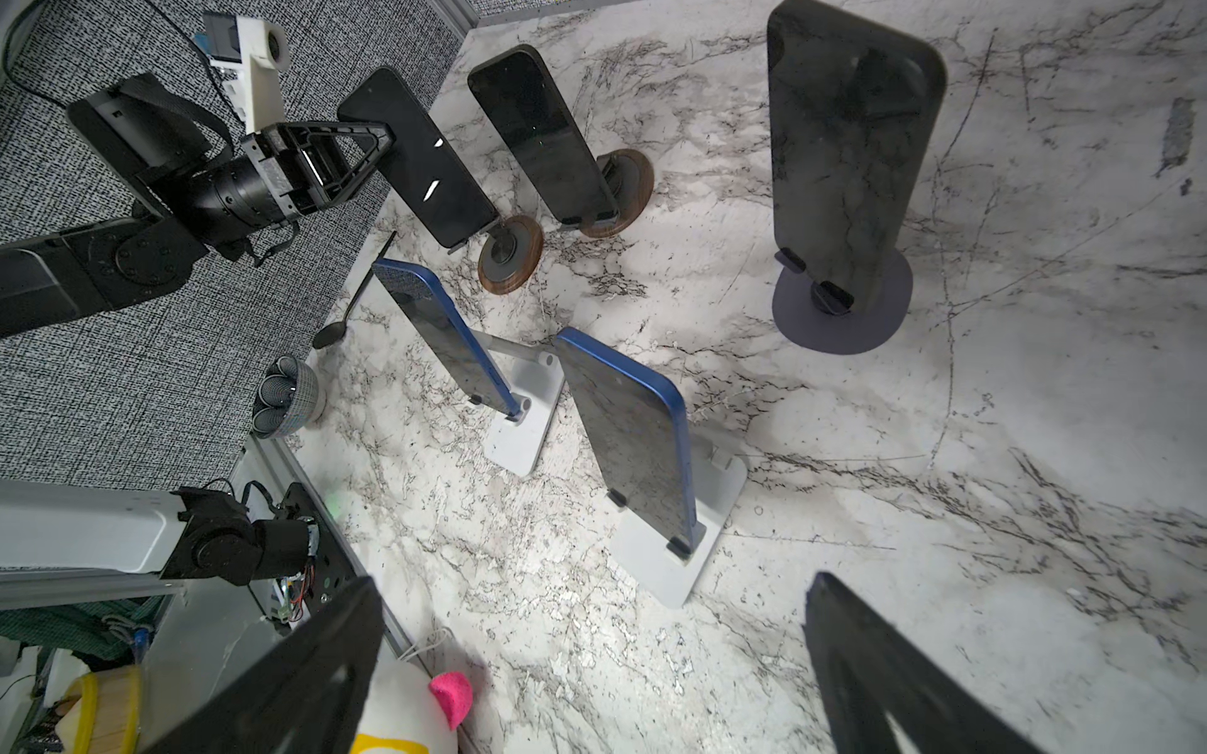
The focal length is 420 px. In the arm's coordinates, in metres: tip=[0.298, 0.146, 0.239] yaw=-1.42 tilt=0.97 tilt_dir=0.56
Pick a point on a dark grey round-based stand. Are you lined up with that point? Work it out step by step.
Dark grey round-based stand: at (848, 333)
Spot straight below the gripper: (755, 562)
Offset right in the image ≈ 0.082 m
Offset up in the image ≈ 0.133 m
Image right, in the arm's axes = (cos(yaw), sin(yaw)) = (cos(-1.42), sin(-1.42)) = (0.150, -0.989)
Image up, in the arm's axes = (-sin(yaw), cos(yaw)) = (0.989, 0.150)
Move = offset right × image right + offset up × image up = 0.082 × (0.150, -0.989) + 0.133 × (0.989, 0.150) = (0.144, -0.061) m
Goal = tip + move = (0.298, 0.146) + (0.144, -0.061) = (0.442, 0.085) m
Distance to move = √(0.144² + (-0.061)²) = 0.156 m
Lined up (within 0.02 m)? 0.156 ≥ 0.02, so no
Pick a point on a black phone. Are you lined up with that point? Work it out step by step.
Black phone: at (513, 87)
Spot straight below the gripper: (755, 562)
Offset right in the image ≈ -0.099 m
Offset up in the image ≈ 0.307 m
Image right, in the arm's axes = (cos(yaw), sin(yaw)) = (cos(-1.42), sin(-1.42)) = (0.150, -0.989)
Image up, in the arm's axes = (-sin(yaw), cos(yaw)) = (0.989, 0.150)
Move = offset right × image right + offset up × image up = -0.099 × (0.150, -0.989) + 0.307 × (0.989, 0.150) = (0.289, 0.144) m
Goal = tip + move = (0.298, 0.146) + (0.289, 0.144) = (0.587, 0.290) m
Distance to move = √(0.289² + 0.144²) = 0.323 m
Lined up (within 0.02 m)? 0.323 ≥ 0.02, so no
